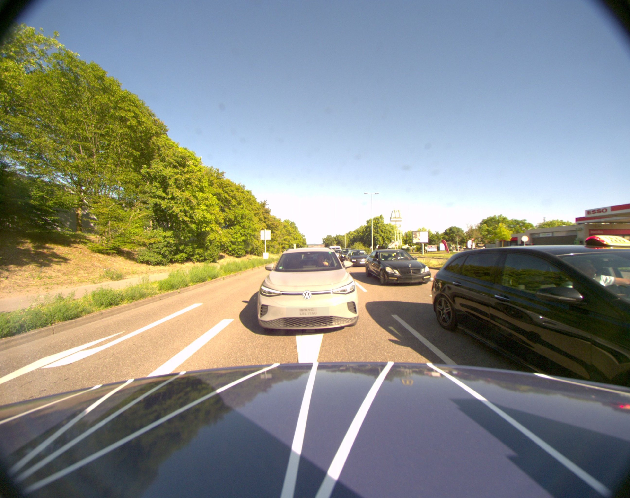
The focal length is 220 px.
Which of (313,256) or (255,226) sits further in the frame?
(255,226)

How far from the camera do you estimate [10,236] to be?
35.3 ft

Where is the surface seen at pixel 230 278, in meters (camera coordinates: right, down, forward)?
(-5.33, 1.68, 13.71)

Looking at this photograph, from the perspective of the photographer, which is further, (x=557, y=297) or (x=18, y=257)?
(x=18, y=257)

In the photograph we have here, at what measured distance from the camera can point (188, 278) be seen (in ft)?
33.0

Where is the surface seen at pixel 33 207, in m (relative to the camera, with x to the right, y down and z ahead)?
(-12.16, -1.90, 9.52)

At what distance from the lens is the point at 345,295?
388 centimetres

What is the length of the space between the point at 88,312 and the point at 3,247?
8817 millimetres

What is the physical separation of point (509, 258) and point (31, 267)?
52.2ft

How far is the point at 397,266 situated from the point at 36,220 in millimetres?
16324

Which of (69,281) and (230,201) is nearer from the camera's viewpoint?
(69,281)

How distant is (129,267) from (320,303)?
14754 millimetres

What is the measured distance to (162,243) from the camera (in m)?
14.7

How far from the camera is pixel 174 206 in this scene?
45.0 feet

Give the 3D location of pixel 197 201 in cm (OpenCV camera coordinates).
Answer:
(-890, -374, 1655)

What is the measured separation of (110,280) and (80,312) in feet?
20.4

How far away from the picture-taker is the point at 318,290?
3910 mm

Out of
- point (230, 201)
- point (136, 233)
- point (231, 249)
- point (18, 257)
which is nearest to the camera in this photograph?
point (18, 257)

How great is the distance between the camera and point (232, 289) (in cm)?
1014

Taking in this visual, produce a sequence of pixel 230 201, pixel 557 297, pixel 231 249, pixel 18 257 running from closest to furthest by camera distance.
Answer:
pixel 557 297 < pixel 18 257 < pixel 231 249 < pixel 230 201

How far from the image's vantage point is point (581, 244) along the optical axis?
34.4 metres

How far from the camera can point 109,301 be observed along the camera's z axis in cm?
591

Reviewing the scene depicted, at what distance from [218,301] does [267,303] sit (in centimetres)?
455
